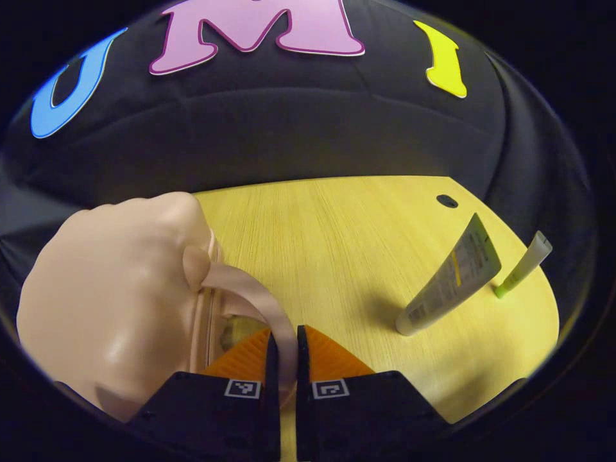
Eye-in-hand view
Query: Which has more distance from the camera: pixel (x=438, y=138) or the desk seen at (x=327, y=244)?
Result: Pixel (x=438, y=138)
Query: Which has more distance from the camera: pixel (x=337, y=183) or pixel (x=251, y=88)?
Result: Pixel (x=337, y=183)
Query: Which has more distance from the camera: pixel (x=287, y=208) or pixel (x=446, y=190)?
Result: Pixel (x=446, y=190)
Query: Which has more distance from the camera: pixel (x=220, y=373) or pixel (x=255, y=215)?
Result: Pixel (x=255, y=215)
Query: What's the 3D distance pixel (x=446, y=190) to the desk seen at (x=327, y=244)?
Result: Around 369mm
Query: Judging from the image, how far is pixel (x=251, y=88) from pixel (x=337, y=183)?
Result: Around 282mm
Query: Give the 3D distance separating pixel (x=220, y=373) and pixel (x=255, y=215).
Result: Around 292mm
